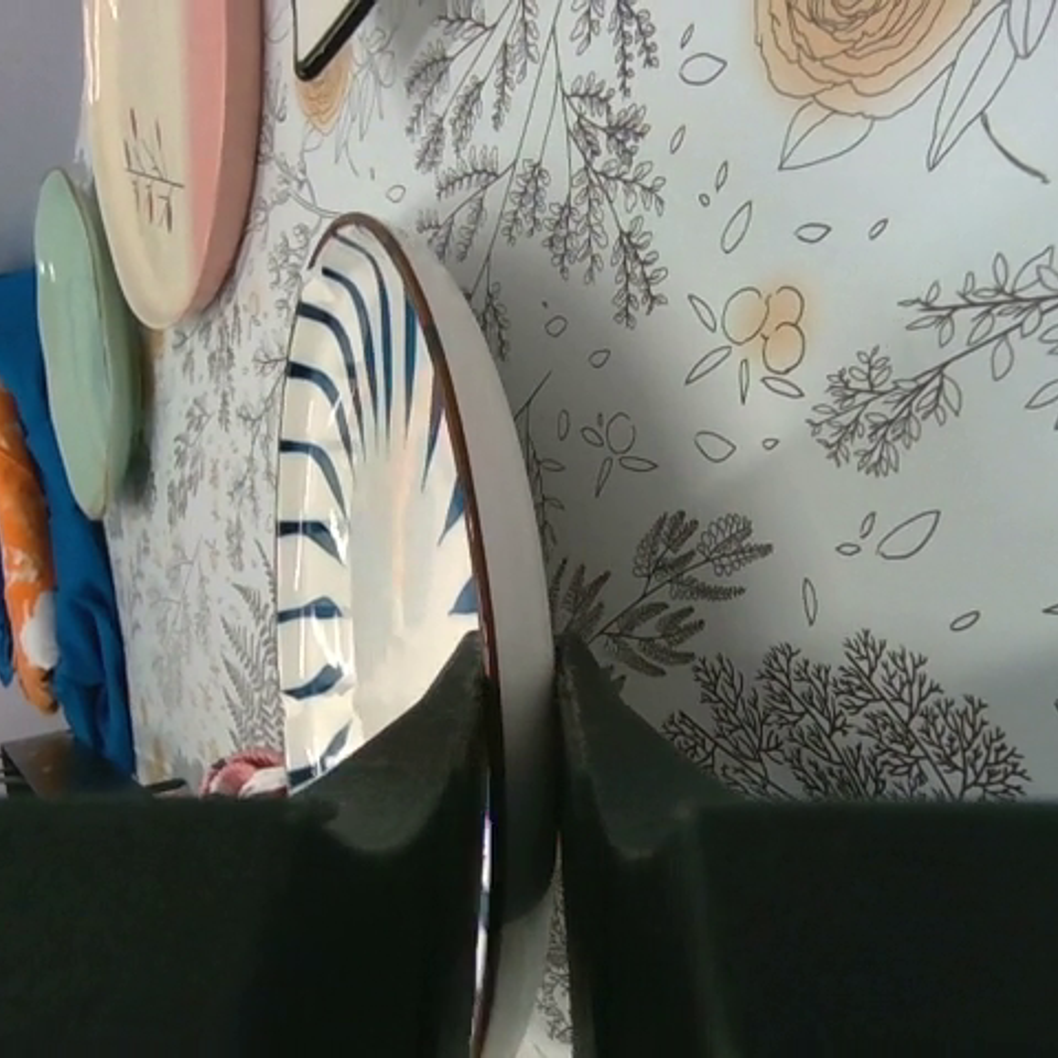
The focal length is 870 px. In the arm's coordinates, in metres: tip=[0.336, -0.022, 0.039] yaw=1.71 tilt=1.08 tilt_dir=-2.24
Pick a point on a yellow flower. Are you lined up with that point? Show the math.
Yellow flower: at (858, 56)
Spot straight below the gripper: (657, 619)
Error right in the picture ≈ 0.039 m
Error up in the picture ≈ 0.090 m
Picture right, in the arm's axes = (cos(yaw), sin(yaw)) = (cos(1.71), sin(1.71)) = (-0.139, 0.990)
Picture up, in the arm's axes = (-sin(yaw), cos(yaw)) = (-0.990, -0.139)
Move = error right × picture right + error up × picture up = 0.039 × (-0.139, 0.990) + 0.090 × (-0.990, -0.139) = (-0.095, 0.026) m
New position = tip + move = (0.336, -0.022) + (-0.095, 0.026) = (0.241, 0.004) m
Length of the move = √((-0.095)² + 0.026²) = 0.098 m
Lined up (within 0.02 m)? 0.098 ≥ 0.02, so no
